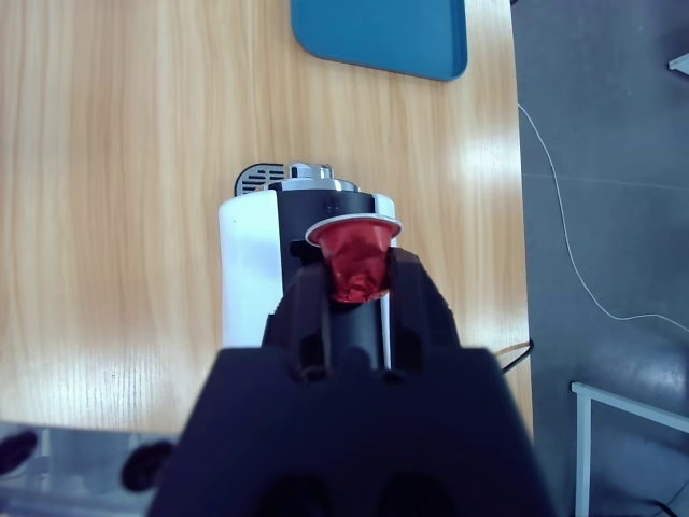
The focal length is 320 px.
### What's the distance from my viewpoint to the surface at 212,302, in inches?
13.1 in.

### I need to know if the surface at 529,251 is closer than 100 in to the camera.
Yes.

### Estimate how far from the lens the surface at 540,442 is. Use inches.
59.0 in.

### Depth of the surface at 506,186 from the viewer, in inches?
18.5 in.

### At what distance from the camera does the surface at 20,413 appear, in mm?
277 mm.

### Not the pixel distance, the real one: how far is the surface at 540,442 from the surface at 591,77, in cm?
185.2 cm.

